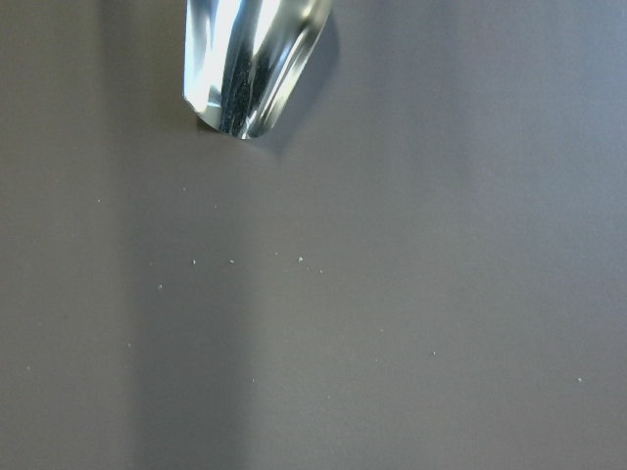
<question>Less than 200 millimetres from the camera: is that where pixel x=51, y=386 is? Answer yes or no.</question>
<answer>No</answer>
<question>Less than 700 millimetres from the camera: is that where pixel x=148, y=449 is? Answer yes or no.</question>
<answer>Yes</answer>
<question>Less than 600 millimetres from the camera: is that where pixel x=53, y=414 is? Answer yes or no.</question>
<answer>Yes</answer>
